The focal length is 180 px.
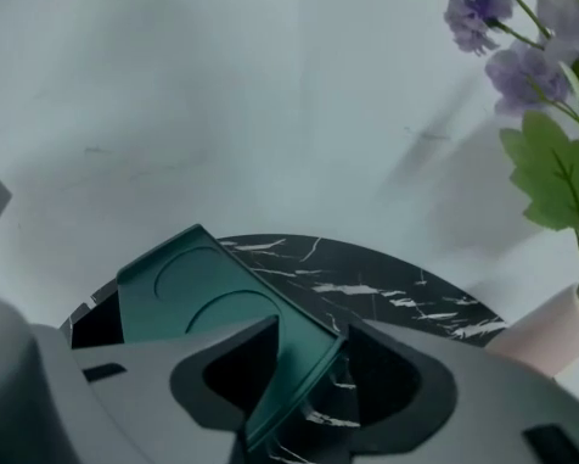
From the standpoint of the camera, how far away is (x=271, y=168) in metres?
0.39

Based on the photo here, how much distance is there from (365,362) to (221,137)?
37.3cm

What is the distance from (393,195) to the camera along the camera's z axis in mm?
226

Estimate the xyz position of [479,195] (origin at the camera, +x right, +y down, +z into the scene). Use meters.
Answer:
(0.191, -0.036, 0.127)

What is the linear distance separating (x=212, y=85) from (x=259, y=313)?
0.35 meters

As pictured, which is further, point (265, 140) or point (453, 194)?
point (265, 140)

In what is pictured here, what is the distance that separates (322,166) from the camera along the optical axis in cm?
33.5

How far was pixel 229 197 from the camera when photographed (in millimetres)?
372

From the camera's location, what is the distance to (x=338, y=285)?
230 mm

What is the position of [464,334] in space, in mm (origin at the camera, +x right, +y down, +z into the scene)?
(188, 117, 134)

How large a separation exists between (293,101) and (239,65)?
12.8 centimetres

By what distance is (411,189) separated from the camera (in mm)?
199

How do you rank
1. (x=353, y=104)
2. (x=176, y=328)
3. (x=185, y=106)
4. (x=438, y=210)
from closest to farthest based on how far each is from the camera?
(x=176, y=328)
(x=438, y=210)
(x=353, y=104)
(x=185, y=106)

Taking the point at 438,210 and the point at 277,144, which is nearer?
the point at 438,210

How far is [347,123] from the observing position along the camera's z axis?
24.8 centimetres

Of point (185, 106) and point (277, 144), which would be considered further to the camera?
point (277, 144)

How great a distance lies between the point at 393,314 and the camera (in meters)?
0.18

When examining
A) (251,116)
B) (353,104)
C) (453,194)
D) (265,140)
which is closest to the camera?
(453,194)

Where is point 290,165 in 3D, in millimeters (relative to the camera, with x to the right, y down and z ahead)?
(0, -151, 399)

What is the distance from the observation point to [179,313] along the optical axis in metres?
0.15

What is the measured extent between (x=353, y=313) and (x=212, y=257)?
17.4 cm

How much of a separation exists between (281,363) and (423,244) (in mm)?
222

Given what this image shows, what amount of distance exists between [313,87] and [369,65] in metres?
0.13
